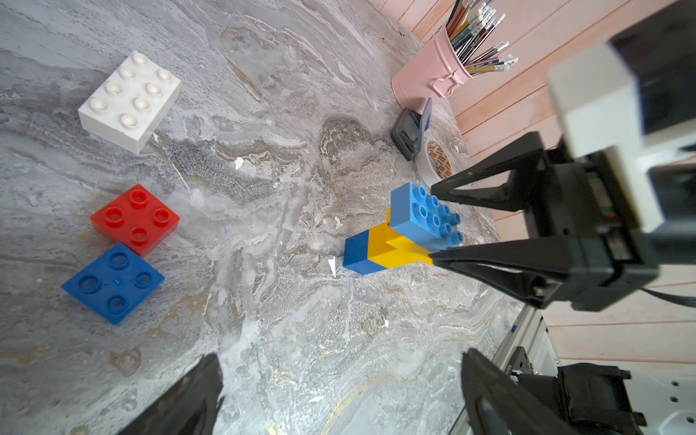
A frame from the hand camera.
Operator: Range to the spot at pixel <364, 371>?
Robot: 24.3 cm
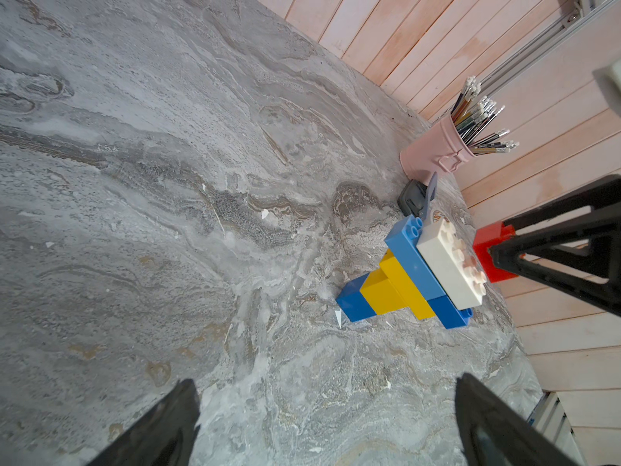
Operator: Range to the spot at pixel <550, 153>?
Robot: 57.9 cm
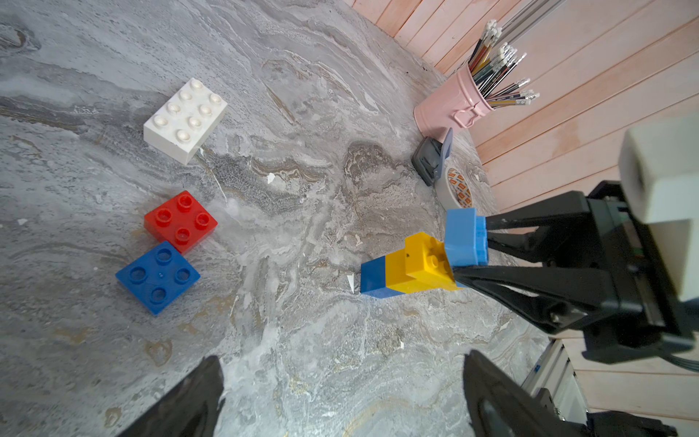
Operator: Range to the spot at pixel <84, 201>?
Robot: 15.6 cm
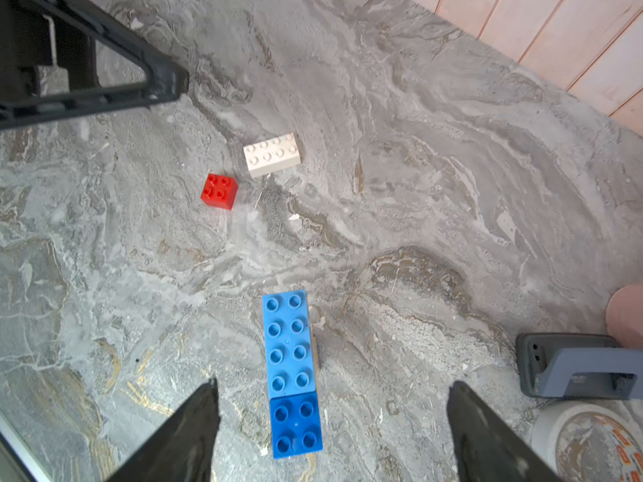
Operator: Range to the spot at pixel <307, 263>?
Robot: 34.5 cm
